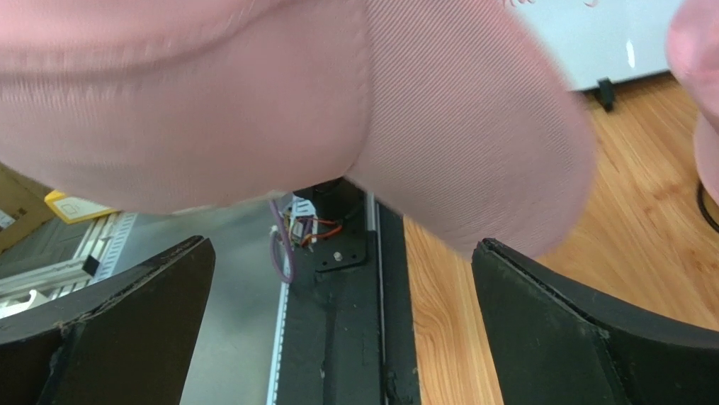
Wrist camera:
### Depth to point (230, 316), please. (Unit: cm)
The camera is 59.4 cm from point (230, 316).

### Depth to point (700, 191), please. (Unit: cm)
The camera is 46.8 cm from point (700, 191).

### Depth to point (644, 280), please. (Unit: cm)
The camera is 43.4 cm from point (644, 280).

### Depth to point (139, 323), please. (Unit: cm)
The camera is 10.0 cm from point (139, 323).

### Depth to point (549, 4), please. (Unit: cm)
The camera is 60.6 cm from point (549, 4).

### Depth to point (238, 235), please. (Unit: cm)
The camera is 69.6 cm from point (238, 235).

